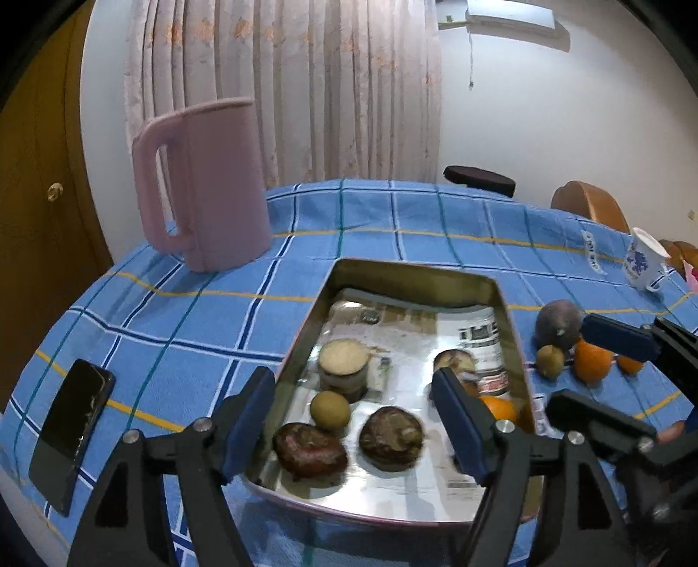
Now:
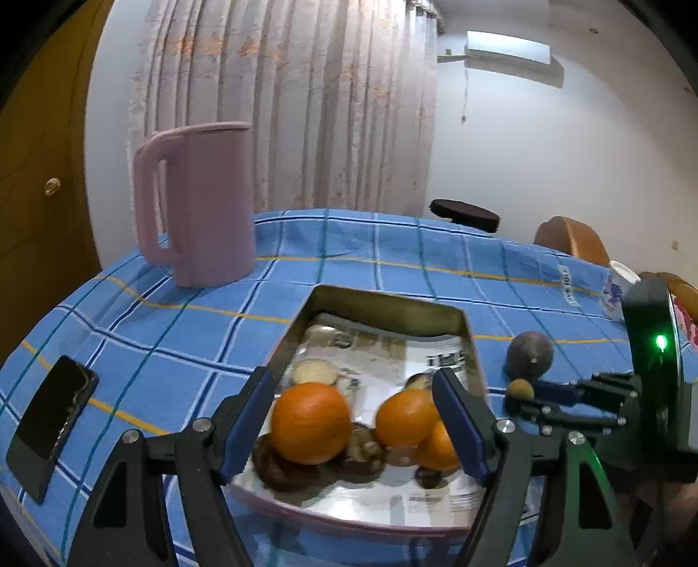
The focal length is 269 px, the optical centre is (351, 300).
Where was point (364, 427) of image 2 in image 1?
[401, 411]
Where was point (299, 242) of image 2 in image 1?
[315, 216]
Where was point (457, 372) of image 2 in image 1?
[491, 345]
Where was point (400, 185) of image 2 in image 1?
[412, 153]
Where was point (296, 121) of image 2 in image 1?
[300, 95]
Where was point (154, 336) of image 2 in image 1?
[169, 327]
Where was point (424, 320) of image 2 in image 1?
[454, 291]
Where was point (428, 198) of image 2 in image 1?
[441, 164]
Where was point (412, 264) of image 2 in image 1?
[435, 232]
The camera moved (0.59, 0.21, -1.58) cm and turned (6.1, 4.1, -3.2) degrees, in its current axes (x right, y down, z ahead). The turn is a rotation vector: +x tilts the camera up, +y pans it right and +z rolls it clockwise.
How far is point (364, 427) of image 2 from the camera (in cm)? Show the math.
In image 1: (401, 411)
Lens distortion: too large to triangulate
Estimated depth: about 15.6 cm
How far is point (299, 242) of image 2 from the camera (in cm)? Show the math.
In image 1: (315, 216)
Lens distortion: small
Without the rotation = (315, 216) rotated by (-6.1, -4.1, 3.2) degrees = (300, 243)
Shift in x = 300 - 299 = 1 px, too small to triangulate
Estimated depth: about 42.4 cm
